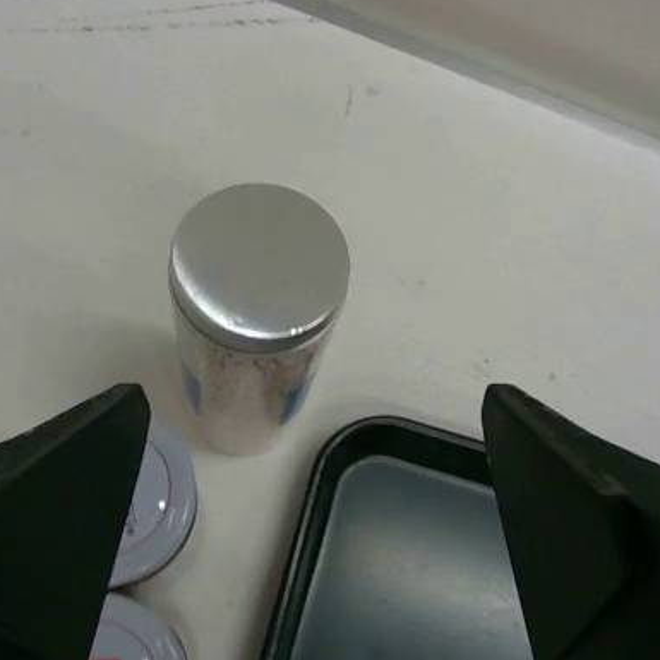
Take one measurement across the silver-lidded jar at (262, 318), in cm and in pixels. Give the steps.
Physical size ≈ 5.1 cm
Edge pixels: (175, 318), (336, 318)
Size in the image = 336 - 175 = 161 px
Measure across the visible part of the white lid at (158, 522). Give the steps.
Physical size ≈ 4.6 cm
Edge pixels: (145, 576), (180, 441)
Size in the image = sqrt((180 - 145)^2 + (576 - 441)^2) = 139 px
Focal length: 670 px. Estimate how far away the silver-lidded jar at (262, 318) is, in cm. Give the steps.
Depth = focal length * physical size / size in the image = 670 * 5.1 / 161 = 21.2 cm
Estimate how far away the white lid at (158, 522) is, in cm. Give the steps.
Depth = focal length * physical size / size in the image = 670 * 4.6 / 139 = 22.2 cm
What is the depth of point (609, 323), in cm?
40.3
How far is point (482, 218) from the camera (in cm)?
41.9
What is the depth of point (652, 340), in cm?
40.4
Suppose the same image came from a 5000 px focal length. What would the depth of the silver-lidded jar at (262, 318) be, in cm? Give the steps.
Depth = focal length * physical size / size in the image = 5000 * 5.1 / 161 = 158.4 cm
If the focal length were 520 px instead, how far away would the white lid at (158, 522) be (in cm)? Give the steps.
Depth = focal length * physical size / size in the image = 520 * 4.6 / 139 = 17.2 cm
